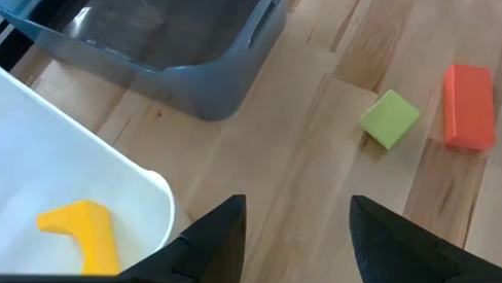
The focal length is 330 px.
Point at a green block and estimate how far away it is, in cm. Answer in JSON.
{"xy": [390, 118], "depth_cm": 23.2}
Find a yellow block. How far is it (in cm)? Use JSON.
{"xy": [81, 219], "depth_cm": 20.6}
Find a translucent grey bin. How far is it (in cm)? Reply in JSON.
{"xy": [171, 29], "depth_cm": 28.1}
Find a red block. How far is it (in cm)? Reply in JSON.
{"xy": [468, 79], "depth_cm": 24.5}
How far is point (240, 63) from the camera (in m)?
0.200
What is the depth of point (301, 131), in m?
0.248
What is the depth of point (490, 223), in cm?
22.3
